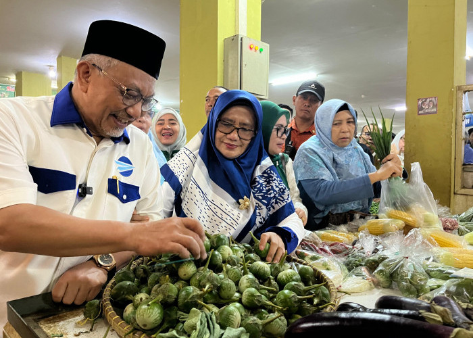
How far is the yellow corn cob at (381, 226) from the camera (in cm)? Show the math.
Edges: (358, 228), (404, 226)
True span ≈ 34.9 cm
Span in the image = √((404 − 358)² + (228 − 226)²) = 46 px
Focal length ≈ 340 px
Depth = focal length × true span / span in the image = 340 × 34.9 / 46 = 258.0 cm
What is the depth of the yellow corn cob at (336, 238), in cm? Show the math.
Edges: (315, 233), (356, 237)
True span ≈ 29.0 cm
Span in the image = √((356 − 315)² + (237 − 233)²) = 41 px
Depth = focal length × true span / span in the image = 340 × 29.0 / 41 = 240.5 cm
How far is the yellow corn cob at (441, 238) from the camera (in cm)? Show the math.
Edges: (421, 231), (465, 246)
True span ≈ 31.5 cm
Span in the image = √((465 − 421)² + (246 − 231)²) = 46 px
Depth = focal length × true span / span in the image = 340 × 31.5 / 46 = 232.8 cm
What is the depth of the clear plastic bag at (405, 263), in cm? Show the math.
Edges: (414, 229), (414, 298)
True span ≈ 33.9 cm
Span in the image = 298 − 229 = 69 px
Depth = focal length × true span / span in the image = 340 × 33.9 / 69 = 167.0 cm
